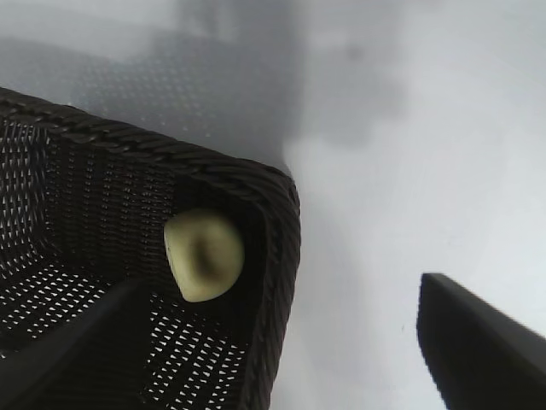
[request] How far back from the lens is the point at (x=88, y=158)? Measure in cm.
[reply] The camera is 34.7 cm from the point at (x=88, y=158).
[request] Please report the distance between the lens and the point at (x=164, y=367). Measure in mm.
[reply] Roughly 306 mm.
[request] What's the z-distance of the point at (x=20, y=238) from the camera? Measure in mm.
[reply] Close to 366 mm.
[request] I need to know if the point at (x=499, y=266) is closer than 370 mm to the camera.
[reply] yes
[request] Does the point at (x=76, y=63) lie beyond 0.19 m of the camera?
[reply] yes
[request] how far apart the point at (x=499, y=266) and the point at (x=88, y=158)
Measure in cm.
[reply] About 30.2 cm, straight-line.
